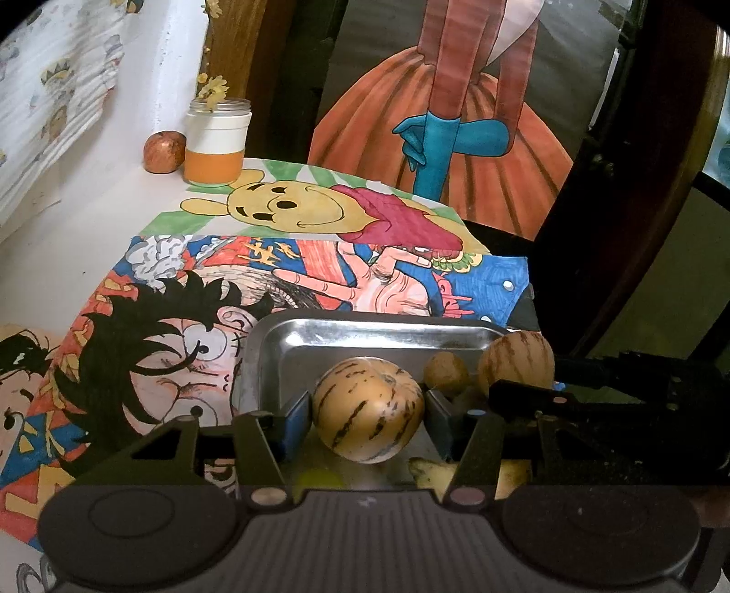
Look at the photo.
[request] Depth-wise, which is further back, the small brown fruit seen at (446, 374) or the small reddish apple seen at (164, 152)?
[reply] In terms of distance to the camera, between the small brown fruit seen at (446, 374) and the small reddish apple seen at (164, 152) the larger belongs to the small reddish apple.
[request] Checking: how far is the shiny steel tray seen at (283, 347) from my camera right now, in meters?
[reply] The camera sees the shiny steel tray seen at (283, 347) at a depth of 0.204 m.
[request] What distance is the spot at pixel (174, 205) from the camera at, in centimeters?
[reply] The spot at pixel (174, 205) sits 31.5 cm from the camera.
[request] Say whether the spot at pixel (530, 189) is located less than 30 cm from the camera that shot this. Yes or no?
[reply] no
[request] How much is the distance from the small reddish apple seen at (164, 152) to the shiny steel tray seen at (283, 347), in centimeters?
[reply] A straight line from the small reddish apple seen at (164, 152) to the shiny steel tray seen at (283, 347) would be 34.6 cm long.
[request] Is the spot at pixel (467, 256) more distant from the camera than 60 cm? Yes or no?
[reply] no
